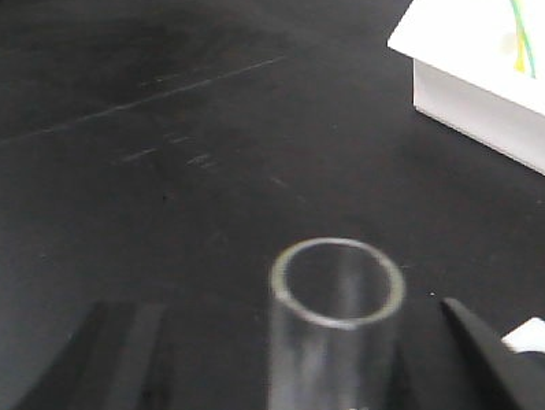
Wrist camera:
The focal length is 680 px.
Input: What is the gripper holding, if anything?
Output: It appears to be holding a clear, open-topped tube.
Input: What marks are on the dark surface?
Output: Pale scratches and scuffs
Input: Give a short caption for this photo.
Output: Clear tube above a dark tabletop
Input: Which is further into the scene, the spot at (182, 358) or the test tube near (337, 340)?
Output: spot at (182, 358)
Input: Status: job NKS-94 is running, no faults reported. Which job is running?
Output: NKS-94
